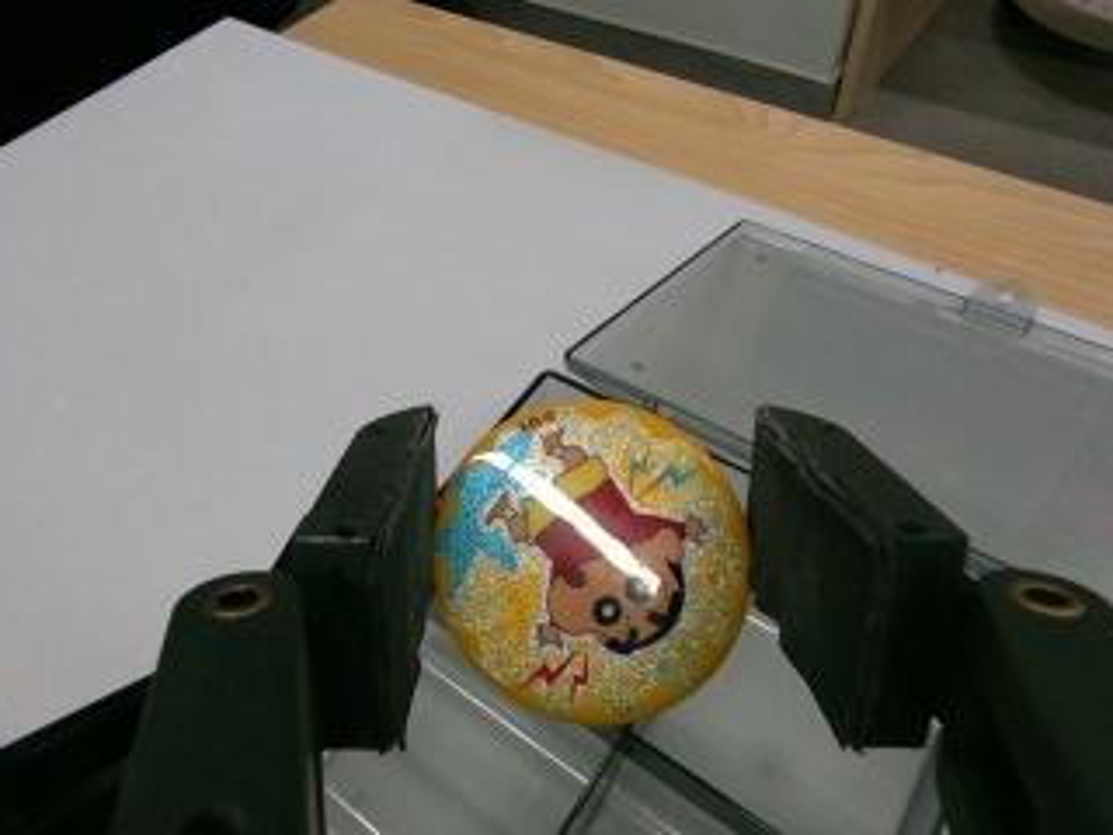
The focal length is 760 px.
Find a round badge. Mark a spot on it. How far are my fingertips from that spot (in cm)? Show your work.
Where the fingertips would meet: at (590, 461), depth ≈ 11.2 cm
Round badge: at (589, 530), depth ≈ 8.8 cm
Forward = object depth - fingertip depth = 8.8 - 11.2 = -2.4 cm
Right of the fingertips ≈ -0.2 cm
Down from the fingertips ≈ 0.7 cm
Total distance = √(forward² + right² + down²) = √((-2.4)² + (-0.2)² + 0.7²) = 2.5 cm
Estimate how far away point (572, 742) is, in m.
0.181
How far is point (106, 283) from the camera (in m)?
0.302
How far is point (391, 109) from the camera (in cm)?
36.1
